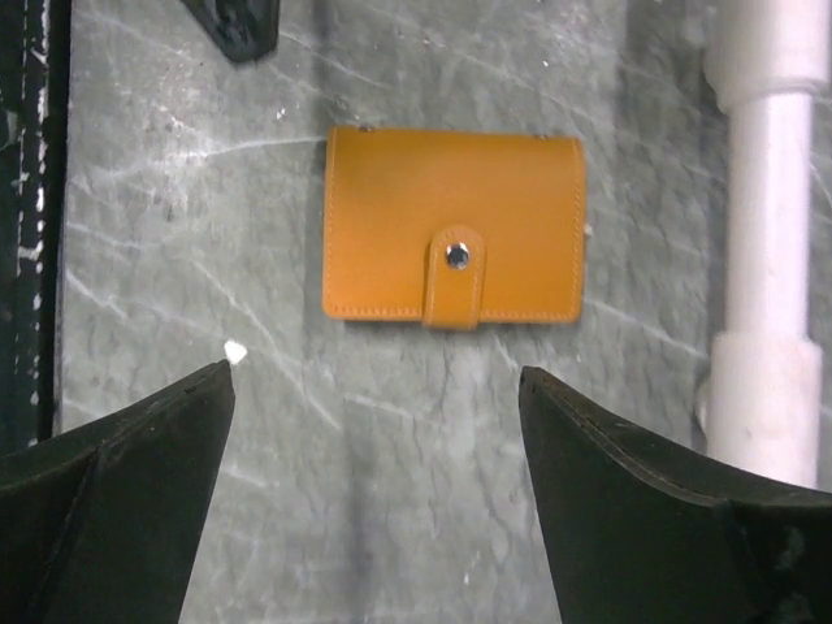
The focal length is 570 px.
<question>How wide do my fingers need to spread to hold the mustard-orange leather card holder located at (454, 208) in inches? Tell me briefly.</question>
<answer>Best guess: 4.1in.</answer>
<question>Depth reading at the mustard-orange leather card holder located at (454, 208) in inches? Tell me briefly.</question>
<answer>Close to 8.8in.</answer>
